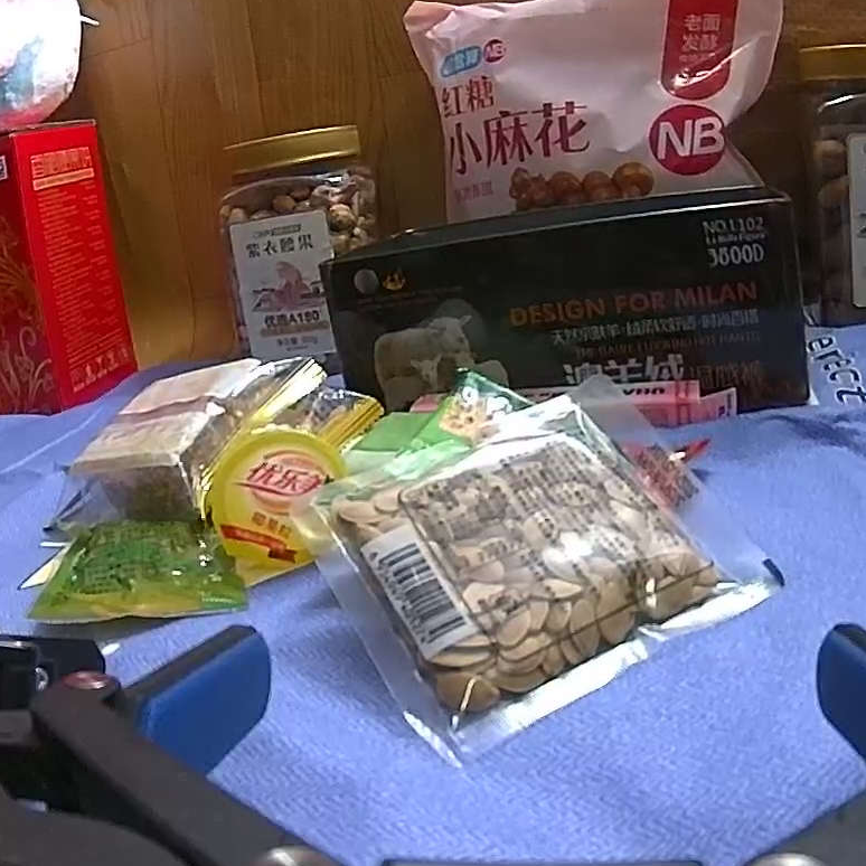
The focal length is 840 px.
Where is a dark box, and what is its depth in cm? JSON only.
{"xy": [665, 289], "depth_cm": 32.6}
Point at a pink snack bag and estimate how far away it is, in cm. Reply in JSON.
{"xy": [591, 92], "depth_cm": 45.0}
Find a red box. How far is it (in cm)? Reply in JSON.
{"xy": [44, 339], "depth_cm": 47.8}
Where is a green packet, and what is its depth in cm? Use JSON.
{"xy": [156, 572], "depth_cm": 25.5}
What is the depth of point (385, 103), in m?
0.533
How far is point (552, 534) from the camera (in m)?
0.222
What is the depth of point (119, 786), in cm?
6.6
